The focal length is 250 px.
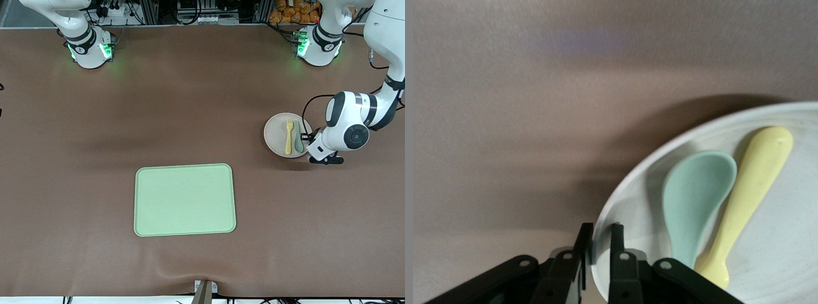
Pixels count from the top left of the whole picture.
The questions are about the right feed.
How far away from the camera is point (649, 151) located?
139 mm

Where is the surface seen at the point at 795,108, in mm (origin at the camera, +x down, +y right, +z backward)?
(-22, 85, -116)

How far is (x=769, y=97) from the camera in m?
0.122

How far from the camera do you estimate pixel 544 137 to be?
0.134m

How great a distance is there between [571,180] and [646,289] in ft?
0.238

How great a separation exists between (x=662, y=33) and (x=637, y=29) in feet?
0.037

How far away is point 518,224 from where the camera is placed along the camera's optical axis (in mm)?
168

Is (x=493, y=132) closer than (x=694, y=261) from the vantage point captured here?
Yes

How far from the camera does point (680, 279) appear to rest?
0.334ft

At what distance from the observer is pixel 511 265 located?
4.35 inches

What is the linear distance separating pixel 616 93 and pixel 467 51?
0.233ft

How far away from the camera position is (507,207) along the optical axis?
16.0 centimetres

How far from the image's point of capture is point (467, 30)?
10.7 centimetres

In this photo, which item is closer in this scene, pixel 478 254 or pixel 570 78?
pixel 570 78

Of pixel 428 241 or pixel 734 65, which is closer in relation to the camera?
pixel 734 65

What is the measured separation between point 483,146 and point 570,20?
0.272 feet

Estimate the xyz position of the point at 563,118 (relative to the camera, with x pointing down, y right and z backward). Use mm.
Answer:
(-19, -28, -128)
